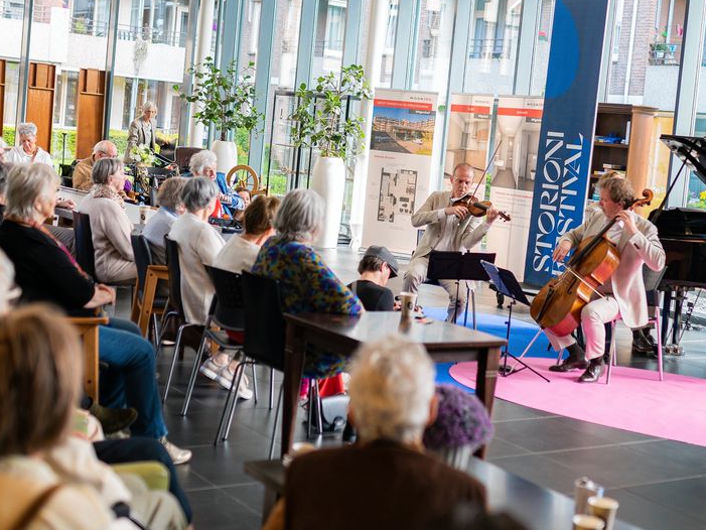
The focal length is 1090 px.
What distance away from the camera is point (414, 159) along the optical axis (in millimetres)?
12345

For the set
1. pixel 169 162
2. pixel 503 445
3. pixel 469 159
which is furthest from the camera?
pixel 169 162

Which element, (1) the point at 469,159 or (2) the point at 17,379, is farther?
(1) the point at 469,159

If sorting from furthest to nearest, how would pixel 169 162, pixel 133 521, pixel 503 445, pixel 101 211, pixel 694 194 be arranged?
pixel 169 162, pixel 694 194, pixel 101 211, pixel 503 445, pixel 133 521

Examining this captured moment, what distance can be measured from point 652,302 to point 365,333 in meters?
4.02

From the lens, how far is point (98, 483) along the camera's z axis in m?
2.27

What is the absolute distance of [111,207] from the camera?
21.6ft

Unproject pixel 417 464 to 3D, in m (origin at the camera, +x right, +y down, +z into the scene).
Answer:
(0.13, 0.39, 2.14)

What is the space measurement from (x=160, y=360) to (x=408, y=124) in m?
6.23

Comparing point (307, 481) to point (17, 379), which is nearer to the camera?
point (17, 379)

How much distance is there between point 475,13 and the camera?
1253 centimetres

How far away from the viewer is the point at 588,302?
22.9ft

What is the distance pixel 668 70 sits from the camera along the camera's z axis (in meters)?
10.1

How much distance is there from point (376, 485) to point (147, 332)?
15.3 ft

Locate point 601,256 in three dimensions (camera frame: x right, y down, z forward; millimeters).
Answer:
(1605, -53, 6914)

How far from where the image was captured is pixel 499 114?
35.9 feet

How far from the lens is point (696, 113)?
984cm

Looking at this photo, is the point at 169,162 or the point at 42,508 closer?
the point at 42,508

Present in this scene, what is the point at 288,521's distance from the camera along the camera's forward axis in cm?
224

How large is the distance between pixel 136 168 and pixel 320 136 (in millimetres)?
2480

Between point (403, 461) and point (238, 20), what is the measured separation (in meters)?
15.3

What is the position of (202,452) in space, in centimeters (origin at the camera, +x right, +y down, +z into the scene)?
(-67, 84, 498)

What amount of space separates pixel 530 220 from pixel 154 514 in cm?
792
